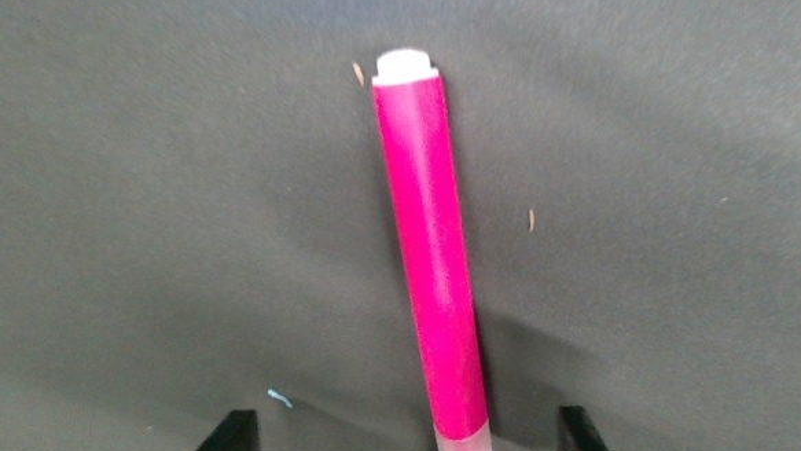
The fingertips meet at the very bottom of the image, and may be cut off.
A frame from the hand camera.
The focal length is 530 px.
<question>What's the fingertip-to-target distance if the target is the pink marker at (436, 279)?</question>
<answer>6.5 cm from the fingertips.</answer>
